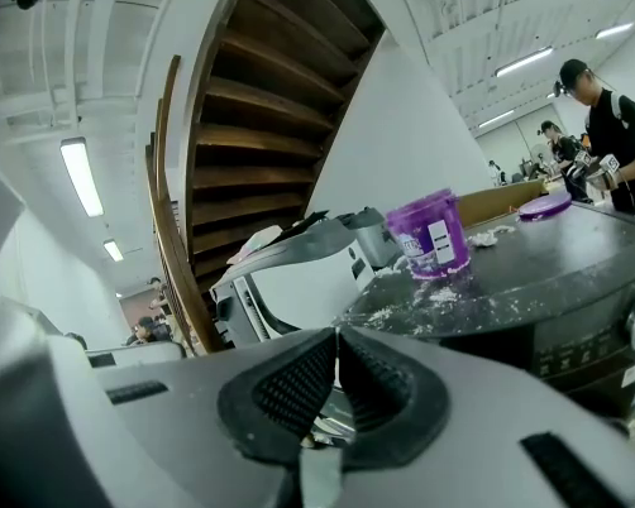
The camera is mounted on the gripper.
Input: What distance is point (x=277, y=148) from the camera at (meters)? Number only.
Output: 1.283
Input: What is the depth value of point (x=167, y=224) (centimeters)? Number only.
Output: 127.4
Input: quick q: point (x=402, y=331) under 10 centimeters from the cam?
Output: no
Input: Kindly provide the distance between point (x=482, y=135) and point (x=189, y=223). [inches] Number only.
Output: 243.9
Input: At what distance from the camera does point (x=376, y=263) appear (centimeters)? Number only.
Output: 120.5
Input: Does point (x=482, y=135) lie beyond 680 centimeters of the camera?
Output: no
